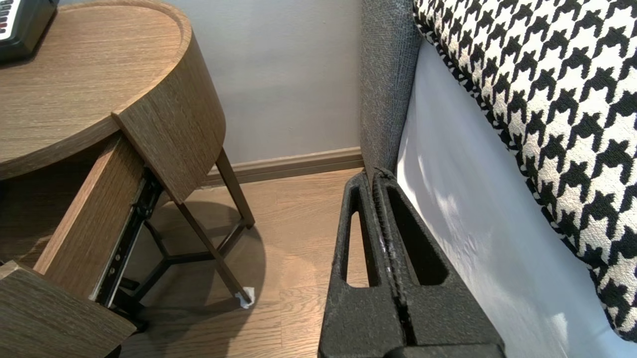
<question>please estimate depth for the spot at pixel (107, 73)
(in m) Digits only.</question>
<answer>0.384</answer>
<question>Is the spot at pixel (336, 115) less than 0.4 m away from where the picture was taken?</question>
<answer>No.</answer>
<question>Quick one: depth of the spot at pixel (99, 256), in m? Digits only.</question>
<answer>0.315</answer>
<question>Which sits further from the lens, the spot at pixel (81, 229) or the spot at pixel (523, 335)?</question>
<answer>spot at pixel (81, 229)</answer>
